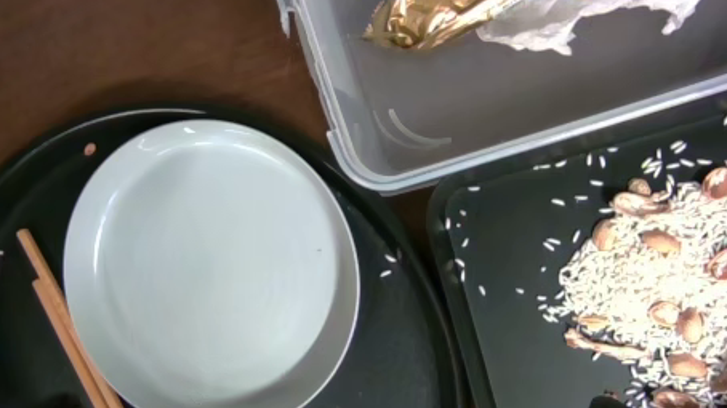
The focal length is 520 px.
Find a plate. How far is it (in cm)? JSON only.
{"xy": [210, 266], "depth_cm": 32.2}
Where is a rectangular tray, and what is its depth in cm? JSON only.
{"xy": [441, 111], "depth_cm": 28.9}
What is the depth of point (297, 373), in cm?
31.5
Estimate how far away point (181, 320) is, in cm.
32.9
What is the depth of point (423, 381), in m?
0.301
